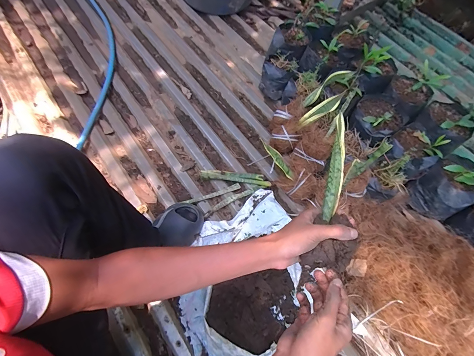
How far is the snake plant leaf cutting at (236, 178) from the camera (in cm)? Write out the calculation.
Edges: (200, 171), (269, 182)
Real size: about 22.7 cm
Apparent size = sqrt((269 - 200)^2 + (182 - 171)^2) = 70 px
Focal length: about 250 px
Depth = focal length * real size / apparent size = 250 * 22.7 / 70 = 81.1 cm
